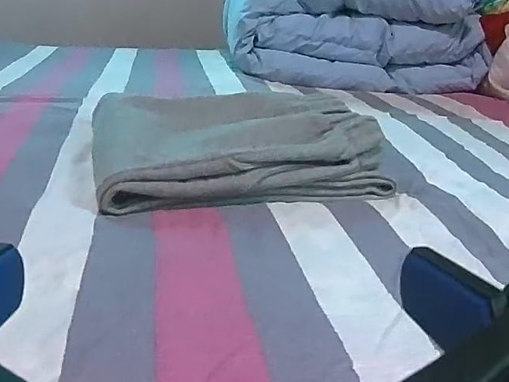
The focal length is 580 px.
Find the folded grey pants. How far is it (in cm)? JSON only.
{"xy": [236, 160], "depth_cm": 50.7}
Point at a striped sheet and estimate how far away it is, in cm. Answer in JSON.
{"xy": [197, 332], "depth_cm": 30.2}
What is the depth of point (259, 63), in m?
1.086
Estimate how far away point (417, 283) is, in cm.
13.0
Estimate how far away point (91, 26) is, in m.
1.902
